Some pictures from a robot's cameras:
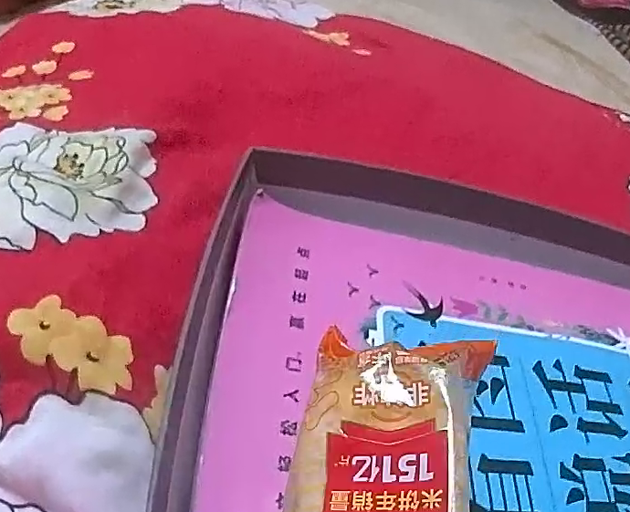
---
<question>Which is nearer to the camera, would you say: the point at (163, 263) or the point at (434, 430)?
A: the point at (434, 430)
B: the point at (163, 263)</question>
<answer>A: the point at (434, 430)</answer>
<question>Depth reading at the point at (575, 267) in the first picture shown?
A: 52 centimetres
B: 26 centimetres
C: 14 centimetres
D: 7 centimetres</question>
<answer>B: 26 centimetres</answer>
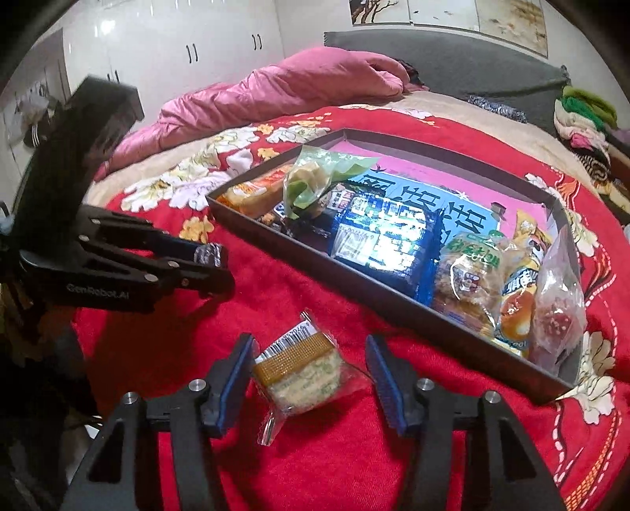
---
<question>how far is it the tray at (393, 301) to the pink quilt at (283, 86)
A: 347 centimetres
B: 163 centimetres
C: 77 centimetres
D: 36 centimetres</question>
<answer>C: 77 centimetres</answer>
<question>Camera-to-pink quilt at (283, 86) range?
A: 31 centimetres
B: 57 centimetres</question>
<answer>B: 57 centimetres</answer>
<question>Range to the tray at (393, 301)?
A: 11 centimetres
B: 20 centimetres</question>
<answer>A: 11 centimetres</answer>
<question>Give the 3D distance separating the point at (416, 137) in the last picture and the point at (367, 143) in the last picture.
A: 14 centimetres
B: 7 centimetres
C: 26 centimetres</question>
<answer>A: 14 centimetres</answer>
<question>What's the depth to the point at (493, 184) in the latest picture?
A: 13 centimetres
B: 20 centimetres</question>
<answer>B: 20 centimetres</answer>
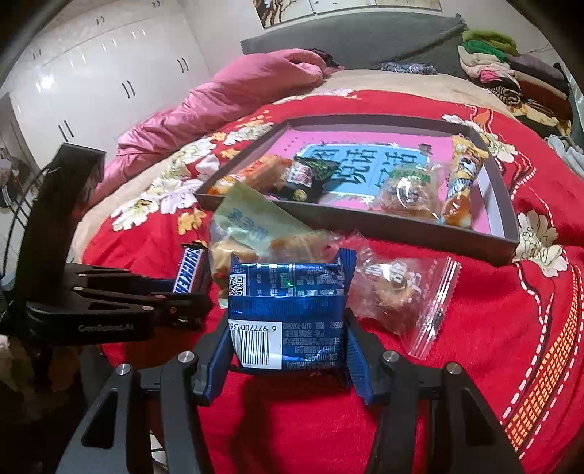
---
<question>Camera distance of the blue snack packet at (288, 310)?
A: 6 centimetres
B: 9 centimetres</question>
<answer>B: 9 centimetres</answer>
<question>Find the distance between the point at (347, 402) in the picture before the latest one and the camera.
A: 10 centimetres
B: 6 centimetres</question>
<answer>A: 10 centimetres</answer>
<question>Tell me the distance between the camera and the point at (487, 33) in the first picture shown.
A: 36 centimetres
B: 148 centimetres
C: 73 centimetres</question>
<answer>C: 73 centimetres</answer>
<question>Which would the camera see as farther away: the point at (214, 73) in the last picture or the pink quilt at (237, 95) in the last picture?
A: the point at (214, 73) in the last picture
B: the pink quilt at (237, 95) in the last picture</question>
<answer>A: the point at (214, 73) in the last picture</answer>
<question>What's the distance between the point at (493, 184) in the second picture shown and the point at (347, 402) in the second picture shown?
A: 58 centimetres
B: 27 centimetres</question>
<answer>B: 27 centimetres</answer>
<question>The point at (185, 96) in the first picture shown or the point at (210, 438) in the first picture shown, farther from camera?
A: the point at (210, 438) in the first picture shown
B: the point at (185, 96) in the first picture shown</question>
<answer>B: the point at (185, 96) in the first picture shown</answer>
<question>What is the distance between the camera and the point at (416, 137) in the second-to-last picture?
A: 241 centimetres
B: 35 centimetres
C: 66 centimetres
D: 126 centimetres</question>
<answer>B: 35 centimetres</answer>
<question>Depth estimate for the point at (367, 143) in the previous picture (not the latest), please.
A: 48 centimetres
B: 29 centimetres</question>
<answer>B: 29 centimetres</answer>
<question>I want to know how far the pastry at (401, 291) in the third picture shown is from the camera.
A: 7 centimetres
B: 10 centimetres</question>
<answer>B: 10 centimetres</answer>
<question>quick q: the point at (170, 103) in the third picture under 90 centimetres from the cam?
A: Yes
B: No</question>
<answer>B: No</answer>
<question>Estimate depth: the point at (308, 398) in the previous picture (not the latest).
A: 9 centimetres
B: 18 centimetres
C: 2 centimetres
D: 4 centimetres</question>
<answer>A: 9 centimetres</answer>
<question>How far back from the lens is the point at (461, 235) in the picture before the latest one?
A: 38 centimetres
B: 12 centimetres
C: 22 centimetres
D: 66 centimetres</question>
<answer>B: 12 centimetres</answer>
